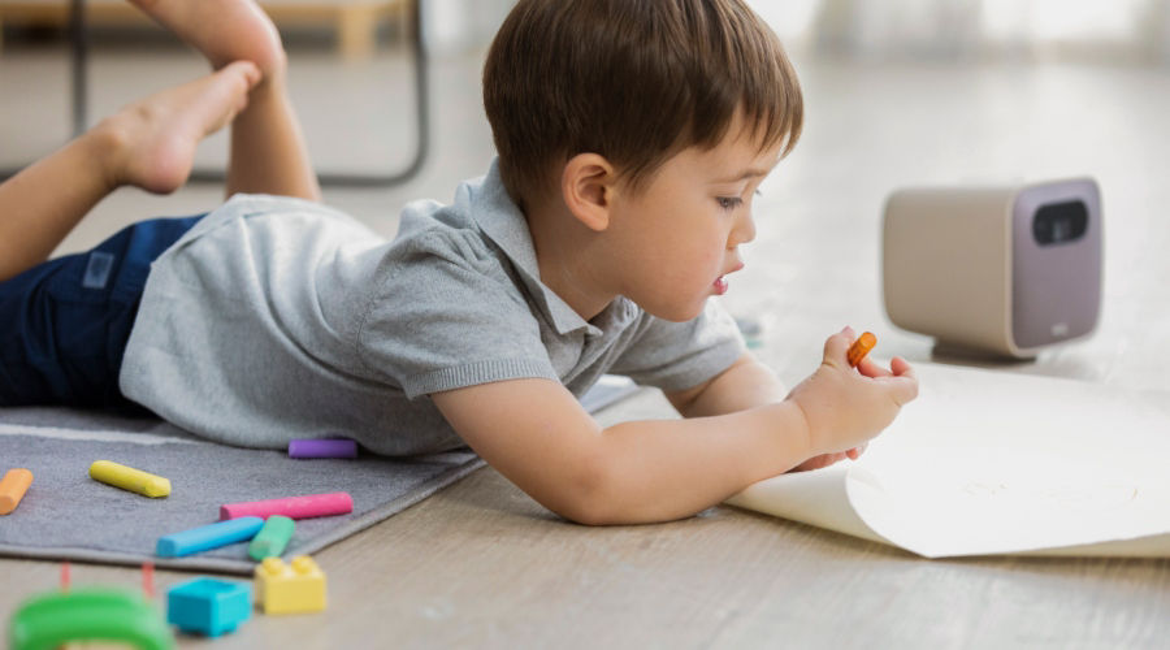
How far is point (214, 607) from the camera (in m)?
1.386
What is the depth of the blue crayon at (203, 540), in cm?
149.2
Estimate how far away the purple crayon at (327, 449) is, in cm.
169.4
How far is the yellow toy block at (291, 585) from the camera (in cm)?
141.4
